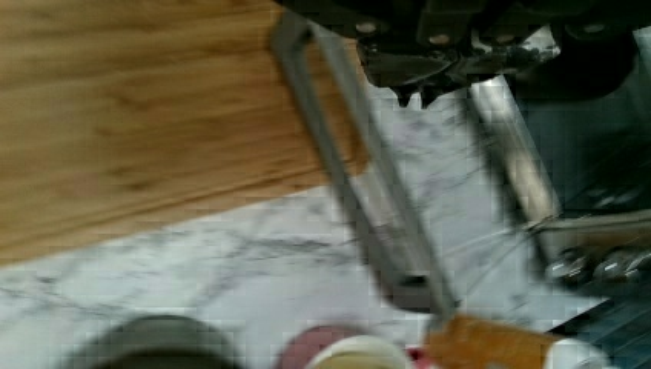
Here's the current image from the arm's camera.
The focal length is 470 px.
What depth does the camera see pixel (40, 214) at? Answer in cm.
36.0

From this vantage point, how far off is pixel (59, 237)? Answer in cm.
36.4

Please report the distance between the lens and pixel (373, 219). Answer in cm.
47.4

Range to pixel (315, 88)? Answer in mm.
446

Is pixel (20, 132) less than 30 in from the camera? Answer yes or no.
yes

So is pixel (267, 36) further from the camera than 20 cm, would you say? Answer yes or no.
yes

